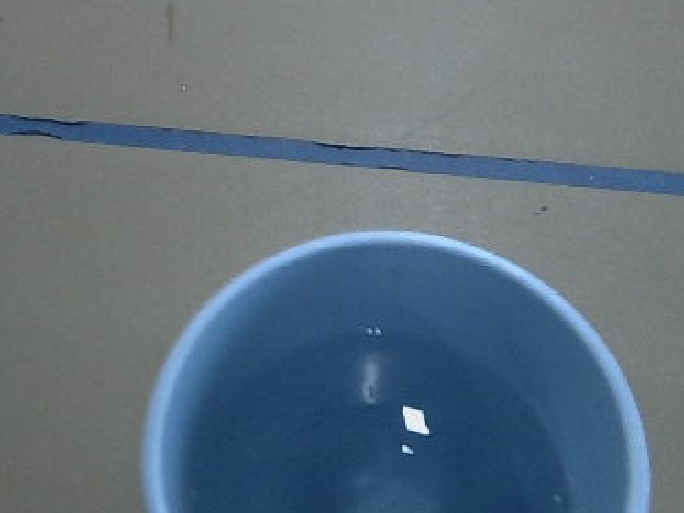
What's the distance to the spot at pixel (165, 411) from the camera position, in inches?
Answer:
5.4 in
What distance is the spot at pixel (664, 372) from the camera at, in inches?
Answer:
10.2 in
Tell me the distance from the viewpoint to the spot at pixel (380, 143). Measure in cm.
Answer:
31.0 cm
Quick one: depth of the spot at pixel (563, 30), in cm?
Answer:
34.8 cm
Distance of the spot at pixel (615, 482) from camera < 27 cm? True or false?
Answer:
true
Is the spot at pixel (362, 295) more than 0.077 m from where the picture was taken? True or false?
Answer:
true
